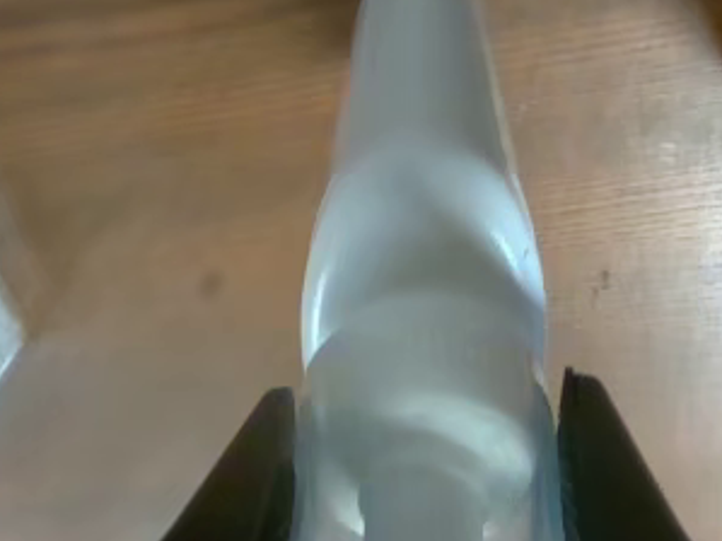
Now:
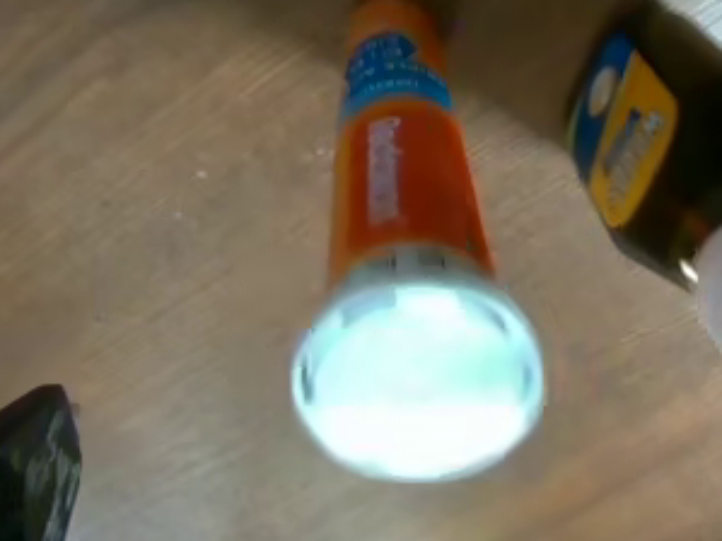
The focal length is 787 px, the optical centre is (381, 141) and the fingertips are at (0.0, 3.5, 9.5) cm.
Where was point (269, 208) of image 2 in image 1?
[566, 172]
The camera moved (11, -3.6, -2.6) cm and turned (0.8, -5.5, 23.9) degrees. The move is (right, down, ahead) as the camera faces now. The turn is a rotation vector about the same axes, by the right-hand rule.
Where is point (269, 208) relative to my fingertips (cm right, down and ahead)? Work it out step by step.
In image 1: (566, 172)
Lens distortion: small
Without the rotation = (566, 172) rotated by (-0.8, 5.5, -23.9) degrees = (644, 88)
Shift in x = 644 - 269 = 375 px
Pixels from centre = 644 - 381 = 263 px
Depth = (focal length * move right - pixels from centre * move ahead) / shift = (787 * 11 - 263 * (-2.6)) / 375 = (8657 - (-683.8)) / 375 = 9340.8 / 375 = 24.9 cm
Right of the camera = (x - centre x) * depth / focal length = (269 - 381) * 24.9 / 787 = -3.5 cm
Down from the camera = (y - centre y) * depth / focal length = (208 - 141) * 24.9 / 787 = 2.1 cm
From the fingertips = (right, down, depth) - fingertips = (-3.5, 2.1, 24.9) - (0.0, 3.5, 9.5) = (-3.5, -1.4, 15.4) cm
Between the fingers? no
